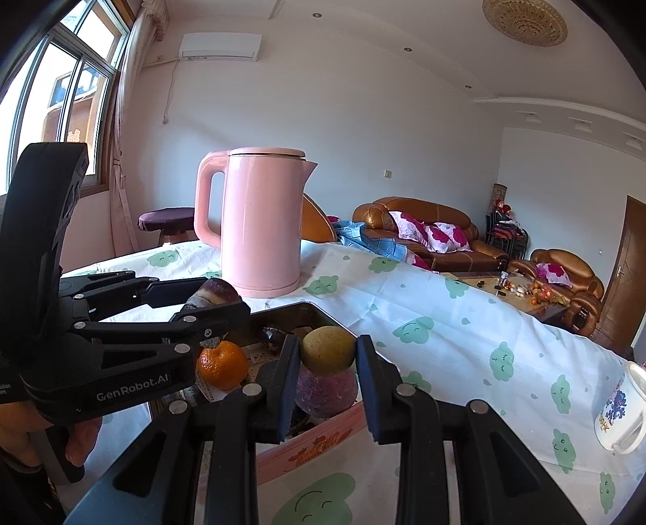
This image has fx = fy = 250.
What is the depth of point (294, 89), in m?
1.976
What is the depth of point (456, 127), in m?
2.781
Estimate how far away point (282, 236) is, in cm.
36.5
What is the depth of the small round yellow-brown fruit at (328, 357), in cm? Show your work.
Physical span ≈ 2.4 cm
Endpoints: (328, 325), (328, 375)
Span in the image = 375 − 325 = 50 px
Depth = focal length × physical span / span in the image = 250 × 2.4 / 50 = 12.0 cm
